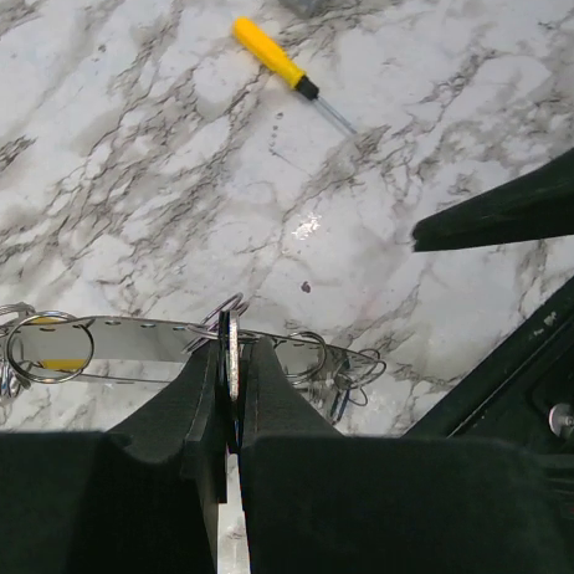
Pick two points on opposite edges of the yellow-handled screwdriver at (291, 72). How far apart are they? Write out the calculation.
Real size ≈ 14.7 cm
Edges: (235, 21), (356, 133)
Size in the image = √((356 - 235)² + (133 - 21)²) = 165 px
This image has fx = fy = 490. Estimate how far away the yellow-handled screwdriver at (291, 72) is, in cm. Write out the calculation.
Depth = focal length · real size / size in the image = 490 · 14.7 / 165 = 43.7 cm
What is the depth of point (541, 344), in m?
0.415
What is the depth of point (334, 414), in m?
0.380
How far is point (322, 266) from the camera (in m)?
0.406
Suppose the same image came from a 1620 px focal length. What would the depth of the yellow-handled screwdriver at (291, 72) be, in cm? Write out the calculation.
Depth = focal length · real size / size in the image = 1620 · 14.7 / 165 = 144.3 cm
